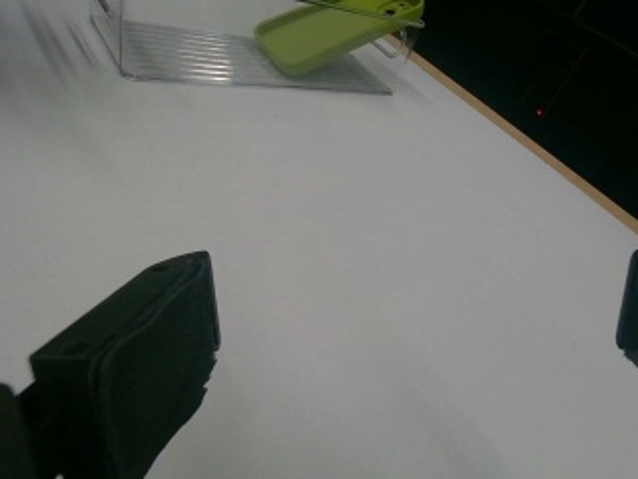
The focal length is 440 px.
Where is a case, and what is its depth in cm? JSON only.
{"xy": [308, 44], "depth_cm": 38.5}
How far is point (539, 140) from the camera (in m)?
1.925
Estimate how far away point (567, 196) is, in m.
0.424
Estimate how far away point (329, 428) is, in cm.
16.4
